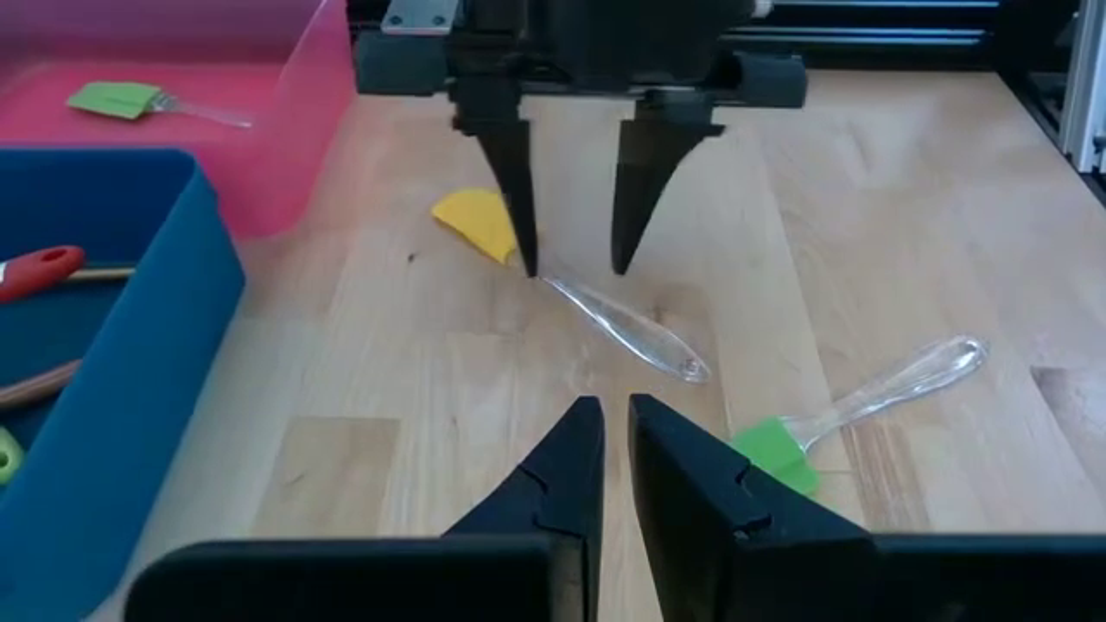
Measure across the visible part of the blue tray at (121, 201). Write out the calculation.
Physical size ~ 17.4 cm
Edges: (121, 151), (121, 574)
Size in the image = 574 - 151 = 423 px
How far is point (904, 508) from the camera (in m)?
0.213
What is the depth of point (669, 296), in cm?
27.6
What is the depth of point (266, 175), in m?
0.275
